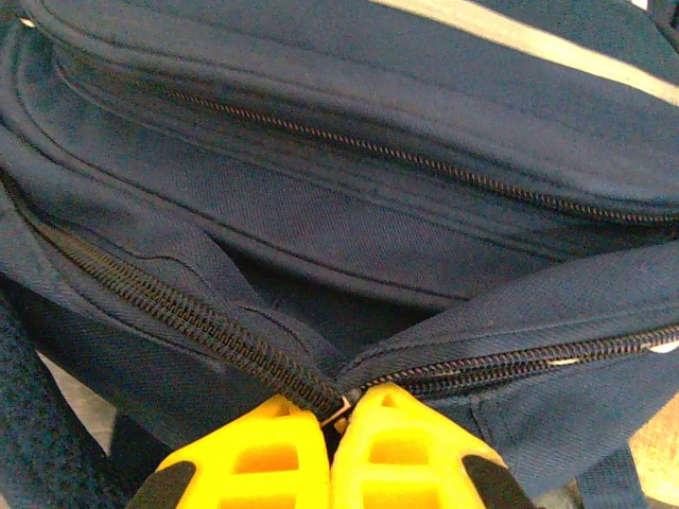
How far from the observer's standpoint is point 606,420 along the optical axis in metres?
0.112

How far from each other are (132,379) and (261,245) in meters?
0.052

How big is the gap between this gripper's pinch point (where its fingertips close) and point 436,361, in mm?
24

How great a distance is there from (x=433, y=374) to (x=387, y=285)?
40 millimetres

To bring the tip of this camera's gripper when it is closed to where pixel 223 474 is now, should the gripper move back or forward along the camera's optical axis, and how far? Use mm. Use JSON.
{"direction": "back", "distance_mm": 34}

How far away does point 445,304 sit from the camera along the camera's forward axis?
5.04 inches

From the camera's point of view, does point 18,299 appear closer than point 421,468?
No

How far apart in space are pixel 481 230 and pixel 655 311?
4.9 cm

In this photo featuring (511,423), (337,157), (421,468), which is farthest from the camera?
(337,157)

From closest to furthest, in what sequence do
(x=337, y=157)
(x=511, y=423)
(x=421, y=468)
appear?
(x=421, y=468)
(x=511, y=423)
(x=337, y=157)

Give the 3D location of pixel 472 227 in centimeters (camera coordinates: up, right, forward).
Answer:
(0.9, 4.4, 13.2)

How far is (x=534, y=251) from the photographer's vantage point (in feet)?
0.441

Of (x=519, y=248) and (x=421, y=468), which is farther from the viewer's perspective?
(x=519, y=248)

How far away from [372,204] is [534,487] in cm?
9.1

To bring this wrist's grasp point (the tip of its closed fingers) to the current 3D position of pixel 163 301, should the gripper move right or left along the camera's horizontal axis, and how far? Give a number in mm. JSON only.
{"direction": "left", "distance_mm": 43}

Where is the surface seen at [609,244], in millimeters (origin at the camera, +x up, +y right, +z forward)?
(4, 90, 135)

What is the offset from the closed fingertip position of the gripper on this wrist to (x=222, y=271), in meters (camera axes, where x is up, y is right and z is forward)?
(0.030, -0.032, 0.021)

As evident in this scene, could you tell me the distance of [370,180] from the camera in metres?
0.130

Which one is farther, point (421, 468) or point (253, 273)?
point (253, 273)

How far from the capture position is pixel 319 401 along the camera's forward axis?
82 millimetres

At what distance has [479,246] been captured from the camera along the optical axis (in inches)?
5.22

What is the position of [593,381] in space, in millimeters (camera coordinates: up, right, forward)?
(-33, 67, 107)

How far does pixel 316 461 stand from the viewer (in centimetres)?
6.2

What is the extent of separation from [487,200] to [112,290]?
0.110 m

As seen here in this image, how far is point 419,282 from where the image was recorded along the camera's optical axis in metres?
0.129

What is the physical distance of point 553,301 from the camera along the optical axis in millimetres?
102

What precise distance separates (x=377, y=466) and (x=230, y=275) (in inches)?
2.77
